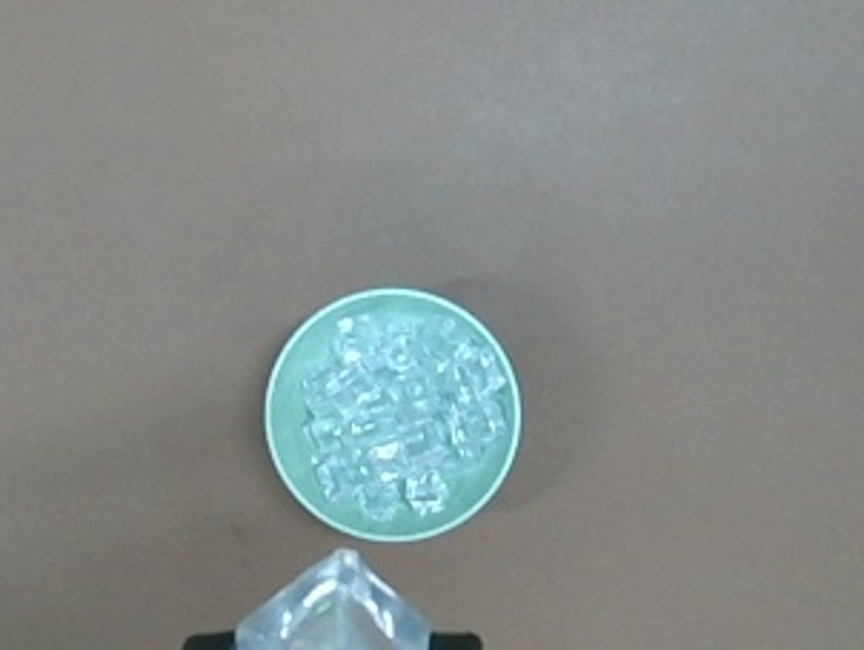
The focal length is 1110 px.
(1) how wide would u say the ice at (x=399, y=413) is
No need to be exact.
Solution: 11cm
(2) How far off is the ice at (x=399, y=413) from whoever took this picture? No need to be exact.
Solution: 60cm
